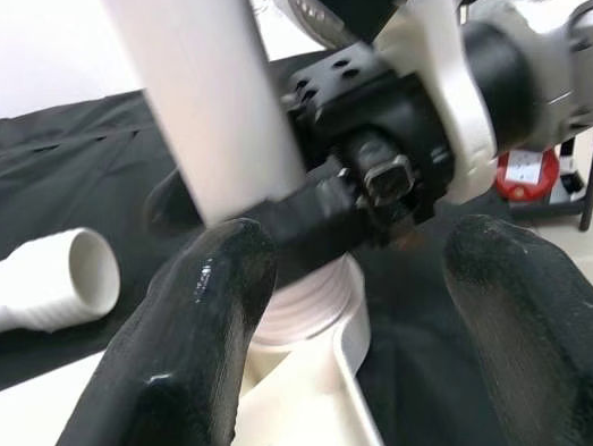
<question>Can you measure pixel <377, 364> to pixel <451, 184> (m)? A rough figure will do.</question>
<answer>0.11 m</answer>
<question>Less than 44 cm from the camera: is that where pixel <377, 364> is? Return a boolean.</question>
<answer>True</answer>
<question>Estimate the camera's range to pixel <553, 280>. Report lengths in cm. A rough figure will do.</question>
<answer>7 cm</answer>
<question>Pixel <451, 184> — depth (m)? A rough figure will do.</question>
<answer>0.15 m</answer>
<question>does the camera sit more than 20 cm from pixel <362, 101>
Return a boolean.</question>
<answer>False</answer>
